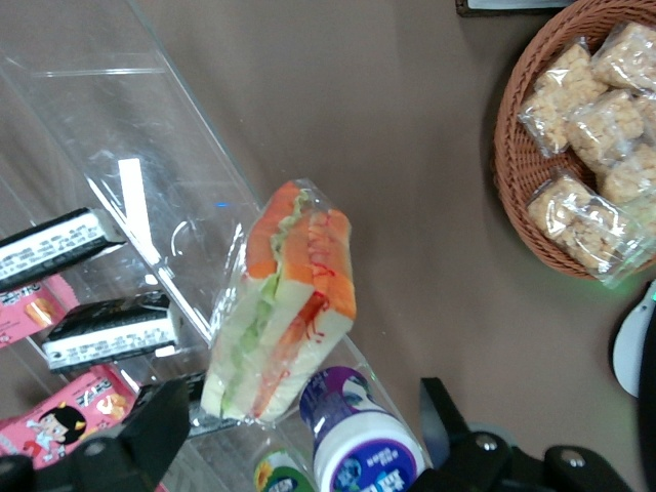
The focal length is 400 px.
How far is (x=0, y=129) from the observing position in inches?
13.17

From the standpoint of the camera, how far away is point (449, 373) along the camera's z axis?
467 millimetres

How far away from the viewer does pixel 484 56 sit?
16.71 inches

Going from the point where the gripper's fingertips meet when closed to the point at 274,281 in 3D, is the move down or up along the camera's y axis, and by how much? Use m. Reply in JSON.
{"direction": "up", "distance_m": 0.040}

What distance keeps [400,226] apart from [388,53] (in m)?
0.178

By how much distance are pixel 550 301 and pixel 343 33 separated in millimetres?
394

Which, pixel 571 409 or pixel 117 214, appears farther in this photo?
pixel 571 409

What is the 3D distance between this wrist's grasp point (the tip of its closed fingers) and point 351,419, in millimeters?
61

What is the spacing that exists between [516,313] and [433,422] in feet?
1.344

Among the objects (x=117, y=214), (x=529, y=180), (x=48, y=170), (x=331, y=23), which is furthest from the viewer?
(x=529, y=180)

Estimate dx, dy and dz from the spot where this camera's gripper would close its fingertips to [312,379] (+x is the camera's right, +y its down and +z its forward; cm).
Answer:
(-0.4, 3.5, 10.6)

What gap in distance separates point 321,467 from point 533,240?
32.1 centimetres

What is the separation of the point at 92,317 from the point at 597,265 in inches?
17.87

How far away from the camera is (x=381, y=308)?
1.432ft

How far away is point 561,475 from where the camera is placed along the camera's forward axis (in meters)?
0.084

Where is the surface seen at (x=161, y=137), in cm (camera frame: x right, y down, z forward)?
(-10.2, -6.5, 23.4)

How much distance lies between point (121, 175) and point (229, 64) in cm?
19.2

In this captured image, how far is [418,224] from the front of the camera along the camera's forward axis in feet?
1.421

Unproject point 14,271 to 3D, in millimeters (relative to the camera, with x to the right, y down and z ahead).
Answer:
(-182, 14, 224)

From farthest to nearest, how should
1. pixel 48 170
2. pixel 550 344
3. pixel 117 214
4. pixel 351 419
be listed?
pixel 550 344, pixel 48 170, pixel 117 214, pixel 351 419

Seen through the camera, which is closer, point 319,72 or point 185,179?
point 185,179

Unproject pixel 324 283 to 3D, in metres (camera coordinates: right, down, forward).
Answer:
(-0.003, 0.014, 0.152)

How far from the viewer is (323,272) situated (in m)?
0.155

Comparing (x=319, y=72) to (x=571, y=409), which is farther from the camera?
(x=571, y=409)

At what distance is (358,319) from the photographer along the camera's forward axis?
1.421 ft

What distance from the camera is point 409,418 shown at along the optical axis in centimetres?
46.1

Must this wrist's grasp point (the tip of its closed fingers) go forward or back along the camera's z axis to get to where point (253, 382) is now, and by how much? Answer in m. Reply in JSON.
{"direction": "forward", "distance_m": 0.044}
